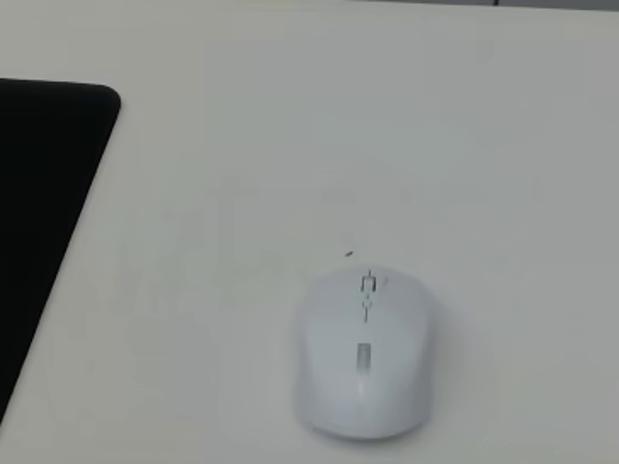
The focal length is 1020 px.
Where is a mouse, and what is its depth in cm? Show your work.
Location: (364, 318)
Endpoints: (300, 350), (431, 356)
Size in pixels = √((431 - 300)² + (356 - 350)²) = 131 px
Physical size ≈ 5.8 cm
Distance from the camera = focal length × physical size / size in pixels = 1020 × 5.8 / 131 = 45.2 cm
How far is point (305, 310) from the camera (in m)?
0.47
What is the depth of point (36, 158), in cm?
57.3
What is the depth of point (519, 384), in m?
0.46
